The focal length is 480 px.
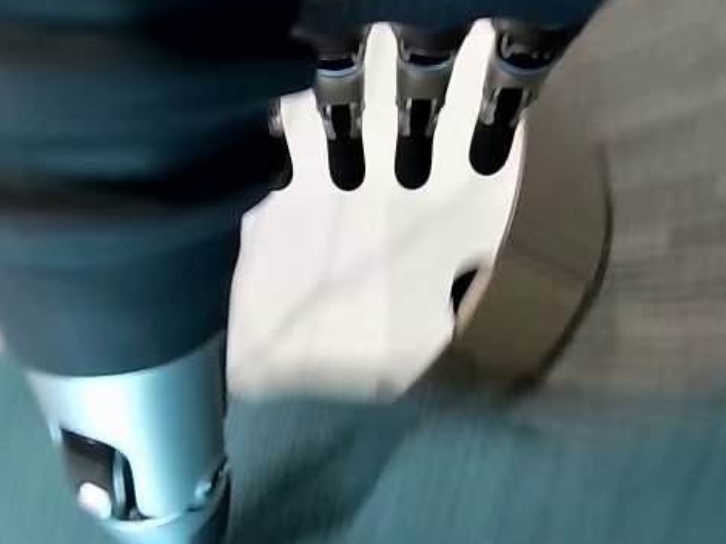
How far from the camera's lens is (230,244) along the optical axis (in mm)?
65

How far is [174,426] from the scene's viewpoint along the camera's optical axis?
0.226 ft

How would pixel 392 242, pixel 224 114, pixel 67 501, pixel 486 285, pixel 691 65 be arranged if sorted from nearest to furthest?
pixel 224 114 → pixel 67 501 → pixel 486 285 → pixel 392 242 → pixel 691 65

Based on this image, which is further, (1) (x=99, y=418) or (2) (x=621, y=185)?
(2) (x=621, y=185)

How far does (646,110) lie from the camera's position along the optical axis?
654mm

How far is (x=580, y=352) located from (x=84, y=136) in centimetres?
67.6

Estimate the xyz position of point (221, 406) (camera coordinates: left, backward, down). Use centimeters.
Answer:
(2.3, -7.6, 2.2)

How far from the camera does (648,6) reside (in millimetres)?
680

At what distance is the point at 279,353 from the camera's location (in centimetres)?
58.9

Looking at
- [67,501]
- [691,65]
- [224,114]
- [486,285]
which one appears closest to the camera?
[224,114]

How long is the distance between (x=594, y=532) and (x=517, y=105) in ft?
0.38

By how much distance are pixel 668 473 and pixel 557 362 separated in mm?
615

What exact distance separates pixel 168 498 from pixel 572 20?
0.360ft

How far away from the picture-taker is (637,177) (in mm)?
642

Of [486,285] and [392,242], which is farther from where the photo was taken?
[392,242]

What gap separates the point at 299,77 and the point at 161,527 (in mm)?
84

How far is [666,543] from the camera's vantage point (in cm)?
7.2

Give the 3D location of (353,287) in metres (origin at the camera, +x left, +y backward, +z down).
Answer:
(0.010, -0.532, 0.017)

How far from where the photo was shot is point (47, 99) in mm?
38

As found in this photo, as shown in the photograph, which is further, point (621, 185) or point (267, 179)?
point (621, 185)

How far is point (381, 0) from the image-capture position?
0.235 feet

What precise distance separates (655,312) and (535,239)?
0.23 metres

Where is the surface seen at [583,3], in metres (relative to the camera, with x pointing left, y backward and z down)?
(-0.036, -0.084, -0.044)
